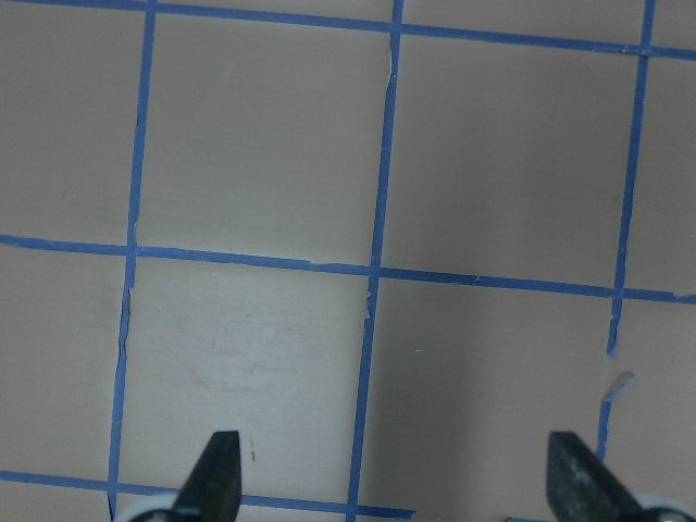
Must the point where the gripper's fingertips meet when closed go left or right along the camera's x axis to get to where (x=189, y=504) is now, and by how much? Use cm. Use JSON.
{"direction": "left", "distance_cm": 4.8}

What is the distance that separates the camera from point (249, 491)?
1.670 ft

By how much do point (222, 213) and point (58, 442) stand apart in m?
0.29

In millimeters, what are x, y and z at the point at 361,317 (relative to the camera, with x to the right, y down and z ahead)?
(9, 57, 503)

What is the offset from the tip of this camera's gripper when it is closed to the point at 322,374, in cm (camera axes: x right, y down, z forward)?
(-4.2, 5.7, 34.5)

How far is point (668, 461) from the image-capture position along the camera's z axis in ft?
1.66

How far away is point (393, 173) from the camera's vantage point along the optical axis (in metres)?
0.50

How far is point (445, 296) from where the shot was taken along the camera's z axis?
1.646 ft

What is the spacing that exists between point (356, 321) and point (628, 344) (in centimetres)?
27.2

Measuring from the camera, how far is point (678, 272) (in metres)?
0.50

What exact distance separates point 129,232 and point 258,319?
0.15 metres

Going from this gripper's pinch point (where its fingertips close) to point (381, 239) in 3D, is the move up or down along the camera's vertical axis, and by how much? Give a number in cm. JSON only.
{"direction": "up", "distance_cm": 7.9}

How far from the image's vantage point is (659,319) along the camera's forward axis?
1.643 ft

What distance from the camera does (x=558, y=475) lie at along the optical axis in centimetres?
13.7

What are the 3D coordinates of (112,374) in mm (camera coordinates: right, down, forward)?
(-242, 116, 507)

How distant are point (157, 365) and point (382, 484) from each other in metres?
0.26

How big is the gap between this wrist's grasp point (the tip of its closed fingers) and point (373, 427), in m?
0.36

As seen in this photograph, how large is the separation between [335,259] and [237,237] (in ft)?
0.33

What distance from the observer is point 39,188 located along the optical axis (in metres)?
0.50

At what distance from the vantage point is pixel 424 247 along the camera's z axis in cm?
50.1

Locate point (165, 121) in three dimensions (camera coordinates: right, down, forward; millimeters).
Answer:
(-186, -138, 499)

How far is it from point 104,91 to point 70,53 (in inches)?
2.02
